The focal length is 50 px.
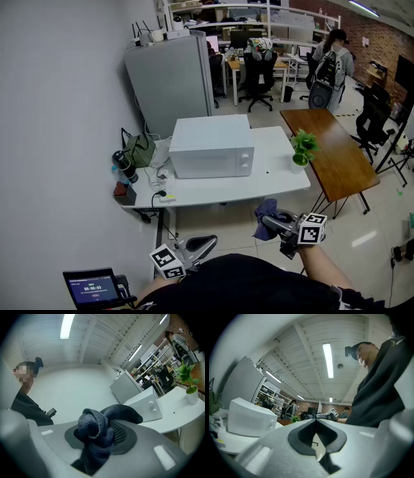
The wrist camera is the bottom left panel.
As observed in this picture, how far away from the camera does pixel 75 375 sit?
3.565 feet

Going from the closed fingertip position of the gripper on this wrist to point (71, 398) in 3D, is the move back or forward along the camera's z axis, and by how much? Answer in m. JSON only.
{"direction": "forward", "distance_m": 0.686}

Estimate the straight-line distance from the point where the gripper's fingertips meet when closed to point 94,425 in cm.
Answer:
3.7

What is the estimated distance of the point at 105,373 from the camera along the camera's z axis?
5.488 ft

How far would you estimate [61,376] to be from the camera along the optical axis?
91.1cm

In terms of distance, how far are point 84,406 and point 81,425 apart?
832 mm

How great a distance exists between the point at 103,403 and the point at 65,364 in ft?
5.328

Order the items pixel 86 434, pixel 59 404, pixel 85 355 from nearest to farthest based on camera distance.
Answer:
pixel 86 434 → pixel 59 404 → pixel 85 355

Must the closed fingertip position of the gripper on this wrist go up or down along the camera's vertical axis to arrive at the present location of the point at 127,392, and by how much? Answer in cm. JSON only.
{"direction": "up", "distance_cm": 10.3}

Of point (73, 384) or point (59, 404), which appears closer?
point (59, 404)

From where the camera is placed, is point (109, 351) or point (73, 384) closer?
point (73, 384)

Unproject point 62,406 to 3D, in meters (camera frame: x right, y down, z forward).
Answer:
(-0.657, 0.192, 0.665)

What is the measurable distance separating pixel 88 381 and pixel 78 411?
750 mm

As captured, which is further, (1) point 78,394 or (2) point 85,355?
(2) point 85,355

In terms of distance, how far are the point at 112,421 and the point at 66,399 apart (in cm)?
93.0

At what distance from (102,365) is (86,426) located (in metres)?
2.124

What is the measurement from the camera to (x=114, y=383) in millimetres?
1030

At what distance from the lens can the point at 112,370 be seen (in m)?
1.564

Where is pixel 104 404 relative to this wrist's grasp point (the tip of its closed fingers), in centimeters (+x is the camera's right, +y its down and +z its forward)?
(5.2, 15.0, 90.0)

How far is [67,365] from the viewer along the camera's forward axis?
115.5 cm

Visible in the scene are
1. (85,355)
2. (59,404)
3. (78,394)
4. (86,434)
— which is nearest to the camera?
(86,434)

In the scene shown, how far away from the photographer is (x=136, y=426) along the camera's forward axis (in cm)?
6.1

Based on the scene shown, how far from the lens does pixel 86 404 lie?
33.66 inches

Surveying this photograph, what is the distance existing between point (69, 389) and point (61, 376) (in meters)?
0.481

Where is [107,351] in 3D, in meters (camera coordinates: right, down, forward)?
(0.205, -1.765, 1.584)

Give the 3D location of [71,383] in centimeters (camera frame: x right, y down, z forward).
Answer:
(-66.8, -25.2, 94.4)

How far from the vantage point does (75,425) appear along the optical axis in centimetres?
6.7
